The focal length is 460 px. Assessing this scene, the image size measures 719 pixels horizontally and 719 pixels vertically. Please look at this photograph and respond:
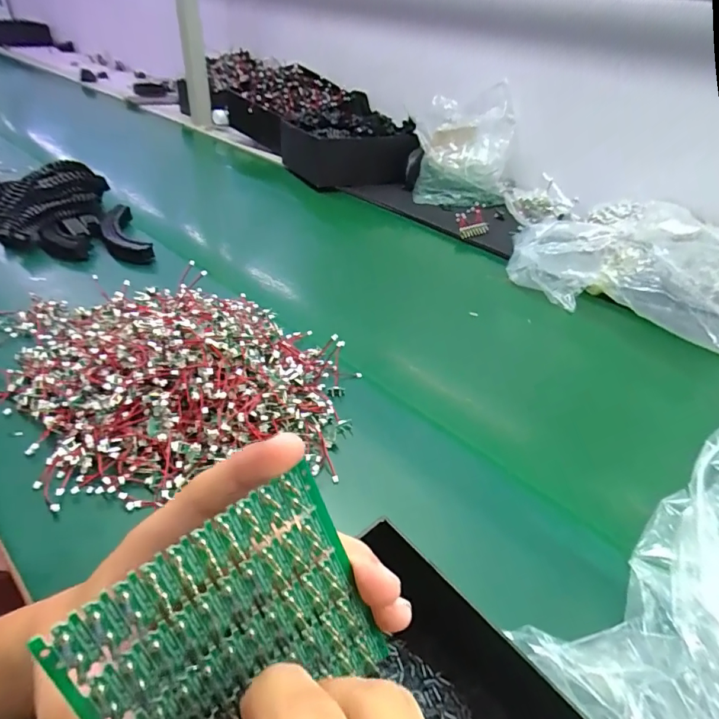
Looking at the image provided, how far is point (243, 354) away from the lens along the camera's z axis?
38.6 centimetres

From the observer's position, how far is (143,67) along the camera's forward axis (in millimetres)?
1880

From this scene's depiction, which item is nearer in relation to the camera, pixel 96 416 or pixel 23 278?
pixel 96 416

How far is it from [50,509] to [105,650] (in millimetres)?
254

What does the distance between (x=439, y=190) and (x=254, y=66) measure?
80.1cm

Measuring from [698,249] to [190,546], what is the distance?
30.16 inches

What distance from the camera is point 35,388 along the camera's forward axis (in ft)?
1.296

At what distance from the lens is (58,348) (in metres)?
0.435

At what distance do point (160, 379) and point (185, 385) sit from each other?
0.065ft

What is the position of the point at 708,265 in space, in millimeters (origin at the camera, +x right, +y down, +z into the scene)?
(476, -128, 625)

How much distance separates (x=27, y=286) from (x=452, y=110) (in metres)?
0.915

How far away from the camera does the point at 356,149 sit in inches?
37.46

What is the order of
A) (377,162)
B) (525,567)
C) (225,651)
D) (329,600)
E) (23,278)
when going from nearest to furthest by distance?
(225,651)
(329,600)
(525,567)
(23,278)
(377,162)

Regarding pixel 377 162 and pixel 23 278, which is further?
pixel 377 162

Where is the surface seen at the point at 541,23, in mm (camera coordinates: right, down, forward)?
(429, -793, 1085)

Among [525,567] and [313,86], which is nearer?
[525,567]

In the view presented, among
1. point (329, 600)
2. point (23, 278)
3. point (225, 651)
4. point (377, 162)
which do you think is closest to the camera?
point (225, 651)

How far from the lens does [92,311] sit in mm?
492

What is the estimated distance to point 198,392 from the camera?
1.179 feet

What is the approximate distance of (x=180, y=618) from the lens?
13.1 centimetres

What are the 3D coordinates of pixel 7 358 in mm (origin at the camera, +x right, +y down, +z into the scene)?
(-333, -1, 435)

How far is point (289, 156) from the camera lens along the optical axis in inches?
38.47

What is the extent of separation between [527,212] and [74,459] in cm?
84.4
